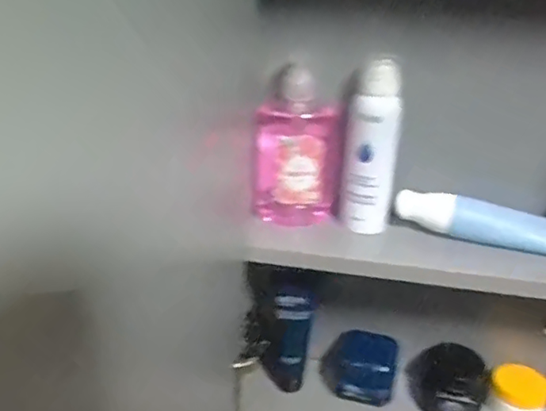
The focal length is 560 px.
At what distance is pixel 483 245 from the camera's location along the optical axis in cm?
50.2

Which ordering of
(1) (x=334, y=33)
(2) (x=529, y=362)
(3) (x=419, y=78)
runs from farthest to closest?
(2) (x=529, y=362) → (1) (x=334, y=33) → (3) (x=419, y=78)

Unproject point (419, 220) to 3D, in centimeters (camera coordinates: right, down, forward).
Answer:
(13.7, 1.5, 52.3)

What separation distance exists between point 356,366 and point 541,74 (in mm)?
346

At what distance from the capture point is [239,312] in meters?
0.668

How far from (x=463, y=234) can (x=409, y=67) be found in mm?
161

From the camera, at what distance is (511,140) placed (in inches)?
18.96

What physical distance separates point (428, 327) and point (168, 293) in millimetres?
295

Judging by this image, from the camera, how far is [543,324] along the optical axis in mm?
578

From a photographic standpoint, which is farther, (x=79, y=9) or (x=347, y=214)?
(x=347, y=214)

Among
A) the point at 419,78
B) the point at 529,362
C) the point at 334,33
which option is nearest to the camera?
the point at 419,78

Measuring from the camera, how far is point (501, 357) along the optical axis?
60.0 cm

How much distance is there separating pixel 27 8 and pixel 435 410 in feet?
1.772

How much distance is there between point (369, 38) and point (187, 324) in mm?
386

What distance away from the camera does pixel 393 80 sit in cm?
48.1

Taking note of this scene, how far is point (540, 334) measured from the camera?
1.924 feet

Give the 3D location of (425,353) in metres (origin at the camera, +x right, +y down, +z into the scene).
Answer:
(0.166, 0.160, 0.602)

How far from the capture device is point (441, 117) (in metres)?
0.486

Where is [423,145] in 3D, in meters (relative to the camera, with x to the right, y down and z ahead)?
(0.145, -0.058, 0.542)

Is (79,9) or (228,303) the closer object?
(79,9)

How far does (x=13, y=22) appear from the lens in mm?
480

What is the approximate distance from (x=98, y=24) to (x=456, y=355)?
48.2 centimetres

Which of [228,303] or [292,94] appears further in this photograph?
[228,303]
